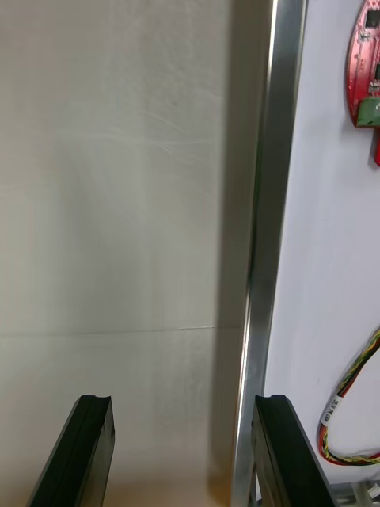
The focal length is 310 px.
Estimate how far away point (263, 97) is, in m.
0.128
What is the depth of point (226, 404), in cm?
19.0
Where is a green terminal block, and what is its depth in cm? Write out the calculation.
Location: (368, 112)
Edge pixels: (368, 98), (368, 126)
Size in the image = 126 − 98 = 28 px
Real size ≈ 1.1 cm
Depth = focal length × real size ÷ size in the image = 310 × 1.1 ÷ 28 = 12.2 cm
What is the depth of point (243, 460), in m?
0.194
